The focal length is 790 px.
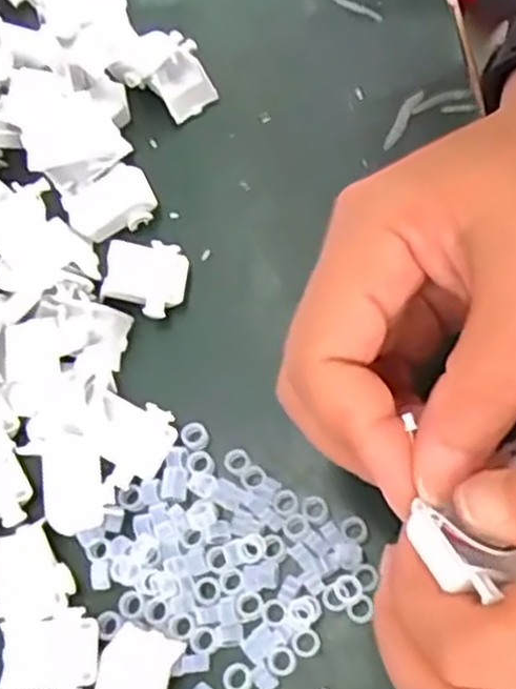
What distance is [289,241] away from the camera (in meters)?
0.317

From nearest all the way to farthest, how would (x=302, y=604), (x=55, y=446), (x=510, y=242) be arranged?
(x=510, y=242) < (x=302, y=604) < (x=55, y=446)

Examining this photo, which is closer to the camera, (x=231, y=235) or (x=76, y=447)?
(x=76, y=447)

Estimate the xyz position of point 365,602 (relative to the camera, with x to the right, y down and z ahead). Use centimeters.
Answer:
(3.4, 8.2, 24.7)

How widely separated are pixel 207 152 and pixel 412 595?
0.695ft

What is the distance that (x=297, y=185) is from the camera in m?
0.321

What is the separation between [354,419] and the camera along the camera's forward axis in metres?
0.191

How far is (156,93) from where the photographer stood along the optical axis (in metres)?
0.340

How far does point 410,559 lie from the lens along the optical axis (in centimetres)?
18.5

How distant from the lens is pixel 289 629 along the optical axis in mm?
249

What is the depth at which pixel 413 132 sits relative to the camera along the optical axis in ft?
1.052

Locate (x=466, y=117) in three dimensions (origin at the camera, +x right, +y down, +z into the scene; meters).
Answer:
(0.085, -0.092, 0.320)

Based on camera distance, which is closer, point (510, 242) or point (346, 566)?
point (510, 242)

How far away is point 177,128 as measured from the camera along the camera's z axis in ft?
1.115

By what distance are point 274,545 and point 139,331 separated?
0.096 m

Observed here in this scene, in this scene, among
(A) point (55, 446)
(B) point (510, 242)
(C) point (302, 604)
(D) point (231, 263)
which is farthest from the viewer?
(D) point (231, 263)

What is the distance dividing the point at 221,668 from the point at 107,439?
85 mm

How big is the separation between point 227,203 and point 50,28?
0.358 ft

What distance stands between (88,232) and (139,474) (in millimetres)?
99

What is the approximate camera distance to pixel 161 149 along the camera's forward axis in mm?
338

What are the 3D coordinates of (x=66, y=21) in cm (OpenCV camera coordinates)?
(-7.8, -13.4, 34.8)

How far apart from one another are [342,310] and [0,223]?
6.90 inches

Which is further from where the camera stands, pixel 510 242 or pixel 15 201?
pixel 15 201
